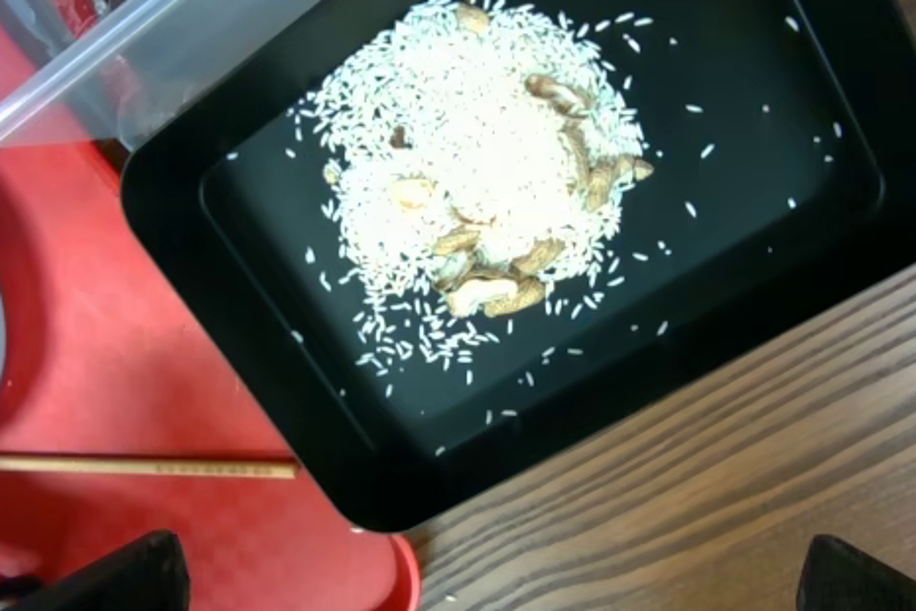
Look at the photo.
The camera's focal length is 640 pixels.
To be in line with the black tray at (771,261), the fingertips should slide 11.4 cm to the right.
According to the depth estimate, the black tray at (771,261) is 26.3 cm from the camera.
